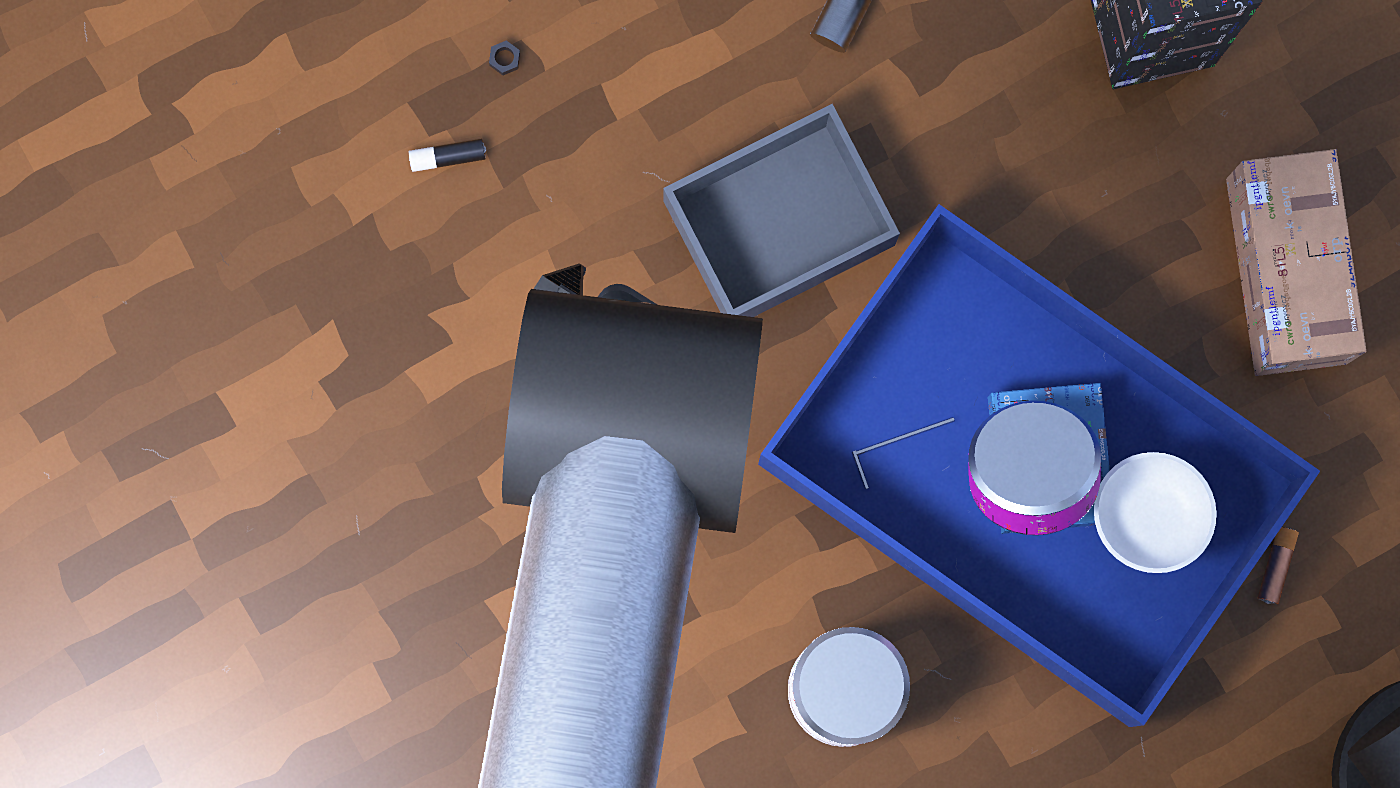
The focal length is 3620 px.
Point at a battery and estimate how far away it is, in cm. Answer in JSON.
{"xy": [1278, 565], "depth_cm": 238.6}
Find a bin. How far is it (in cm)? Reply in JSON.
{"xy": [781, 215], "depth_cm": 242.0}
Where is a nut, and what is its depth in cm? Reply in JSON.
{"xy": [502, 47], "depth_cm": 242.5}
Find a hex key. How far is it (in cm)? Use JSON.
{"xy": [891, 441], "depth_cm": 240.1}
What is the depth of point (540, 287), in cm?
193.5
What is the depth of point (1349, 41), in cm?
243.9
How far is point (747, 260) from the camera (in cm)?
241.7
